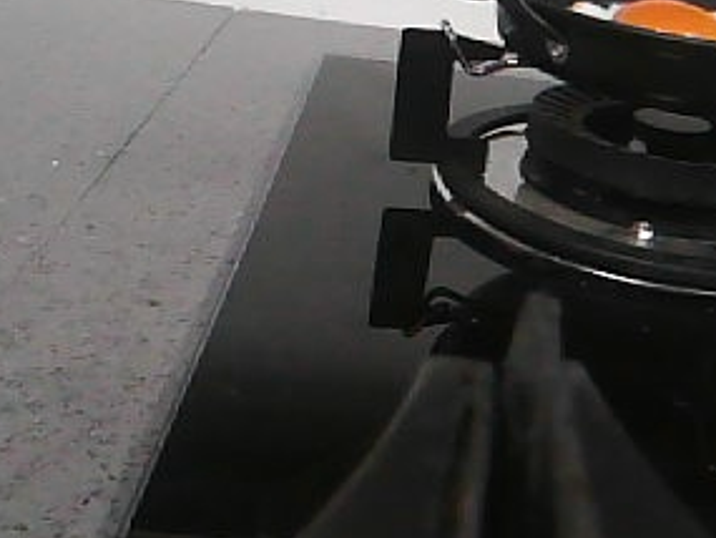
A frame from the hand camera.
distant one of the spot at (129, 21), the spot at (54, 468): the spot at (129, 21)
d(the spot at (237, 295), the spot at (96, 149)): 13.9 centimeters
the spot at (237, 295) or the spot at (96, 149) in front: the spot at (237, 295)
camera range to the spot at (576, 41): 38.2 centimeters
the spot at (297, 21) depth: 71.3 centimeters
